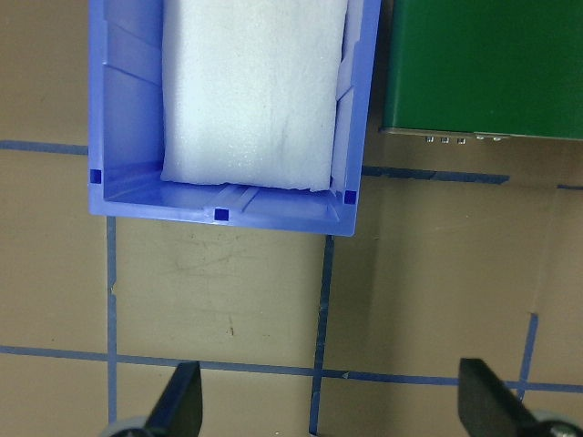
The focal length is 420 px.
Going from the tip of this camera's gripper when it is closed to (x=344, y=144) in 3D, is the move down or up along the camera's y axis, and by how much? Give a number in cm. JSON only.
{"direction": "up", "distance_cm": 11.7}

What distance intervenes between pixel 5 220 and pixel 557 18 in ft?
1.876

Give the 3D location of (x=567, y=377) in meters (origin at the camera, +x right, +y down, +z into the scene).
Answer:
(0.317, 0.187, 0.490)

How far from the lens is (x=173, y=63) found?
1.298 feet

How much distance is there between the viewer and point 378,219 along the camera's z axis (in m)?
0.454

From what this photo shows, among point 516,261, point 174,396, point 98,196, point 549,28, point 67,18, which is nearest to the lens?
point 174,396

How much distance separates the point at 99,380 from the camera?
1.620 feet

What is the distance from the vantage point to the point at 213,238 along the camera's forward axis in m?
0.460

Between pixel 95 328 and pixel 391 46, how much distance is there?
43.2cm

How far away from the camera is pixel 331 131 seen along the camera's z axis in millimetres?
411

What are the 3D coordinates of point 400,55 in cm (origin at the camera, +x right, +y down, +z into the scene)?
(9.0, -14.0, 36.2)

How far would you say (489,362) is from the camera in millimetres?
486

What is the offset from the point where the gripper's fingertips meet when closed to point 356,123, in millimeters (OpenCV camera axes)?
(34, -129, 154)

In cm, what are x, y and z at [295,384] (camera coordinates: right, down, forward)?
(0.0, 19.5, 49.3)

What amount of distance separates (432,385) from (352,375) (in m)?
0.094

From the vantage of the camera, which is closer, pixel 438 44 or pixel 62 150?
pixel 438 44

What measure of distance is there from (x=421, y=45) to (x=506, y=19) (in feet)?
0.238

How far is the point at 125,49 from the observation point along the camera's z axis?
1.078ft

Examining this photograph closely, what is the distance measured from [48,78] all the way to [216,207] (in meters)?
0.259

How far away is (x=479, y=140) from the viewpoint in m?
0.436

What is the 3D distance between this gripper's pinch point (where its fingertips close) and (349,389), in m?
0.366

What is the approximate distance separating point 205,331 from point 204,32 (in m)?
0.316

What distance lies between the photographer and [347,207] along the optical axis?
1.032 feet

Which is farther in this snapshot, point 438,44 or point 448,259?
point 448,259

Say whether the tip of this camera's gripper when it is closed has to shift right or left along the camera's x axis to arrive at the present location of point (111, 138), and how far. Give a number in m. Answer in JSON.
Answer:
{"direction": "left", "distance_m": 0.153}

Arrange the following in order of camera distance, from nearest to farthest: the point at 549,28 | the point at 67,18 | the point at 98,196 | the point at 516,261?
the point at 98,196 < the point at 549,28 < the point at 67,18 < the point at 516,261

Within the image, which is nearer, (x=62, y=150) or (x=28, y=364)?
(x=62, y=150)
